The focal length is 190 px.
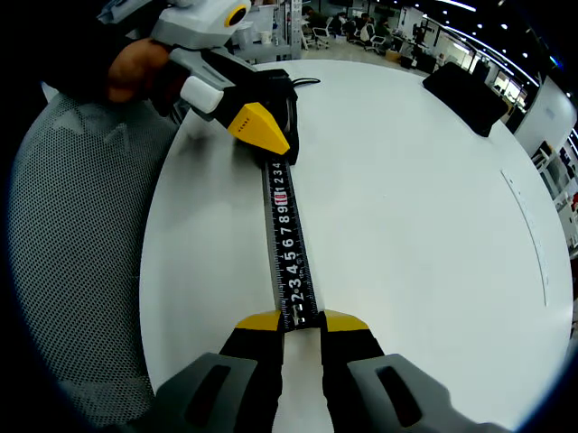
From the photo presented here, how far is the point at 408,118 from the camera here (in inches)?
9.59

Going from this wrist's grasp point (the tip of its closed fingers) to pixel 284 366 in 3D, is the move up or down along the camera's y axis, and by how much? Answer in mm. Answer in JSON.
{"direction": "down", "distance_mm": 40}

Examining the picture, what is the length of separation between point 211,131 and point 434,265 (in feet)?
0.995

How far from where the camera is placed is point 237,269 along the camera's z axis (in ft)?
0.458

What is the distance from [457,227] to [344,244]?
0.446 ft

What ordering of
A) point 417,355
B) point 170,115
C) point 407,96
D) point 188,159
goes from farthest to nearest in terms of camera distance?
point 407,96
point 170,115
point 188,159
point 417,355

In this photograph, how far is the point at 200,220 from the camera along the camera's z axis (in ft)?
0.522

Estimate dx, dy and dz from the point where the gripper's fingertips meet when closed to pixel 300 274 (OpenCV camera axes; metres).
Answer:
(-0.002, -0.026, 0.001)

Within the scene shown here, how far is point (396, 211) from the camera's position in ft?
0.532

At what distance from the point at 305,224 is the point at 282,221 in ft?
0.074

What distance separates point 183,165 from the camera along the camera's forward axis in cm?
19.4

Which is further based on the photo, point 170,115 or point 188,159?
point 170,115

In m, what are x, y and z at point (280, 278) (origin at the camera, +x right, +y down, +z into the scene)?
(-0.011, 0.038, 0.125)

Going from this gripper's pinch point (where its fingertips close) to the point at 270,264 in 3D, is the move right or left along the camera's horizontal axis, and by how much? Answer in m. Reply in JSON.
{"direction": "left", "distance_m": 0.024}

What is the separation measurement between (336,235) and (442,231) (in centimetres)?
11.5

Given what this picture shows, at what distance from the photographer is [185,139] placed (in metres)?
0.219

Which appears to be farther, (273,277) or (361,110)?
(361,110)

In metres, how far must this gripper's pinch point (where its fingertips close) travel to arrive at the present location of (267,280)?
0.033

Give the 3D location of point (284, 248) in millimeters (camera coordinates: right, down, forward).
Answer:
(-8, 19, 133)

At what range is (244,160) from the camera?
0.192 m

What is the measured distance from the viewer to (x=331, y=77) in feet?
1.021

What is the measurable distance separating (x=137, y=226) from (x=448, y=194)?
36.6 centimetres

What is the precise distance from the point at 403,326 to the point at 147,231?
25.0cm

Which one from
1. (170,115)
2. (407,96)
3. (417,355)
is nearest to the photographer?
(417,355)

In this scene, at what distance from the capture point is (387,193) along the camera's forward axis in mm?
171

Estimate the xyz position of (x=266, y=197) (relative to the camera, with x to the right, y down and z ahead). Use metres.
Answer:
(-0.026, -0.021, 0.162)
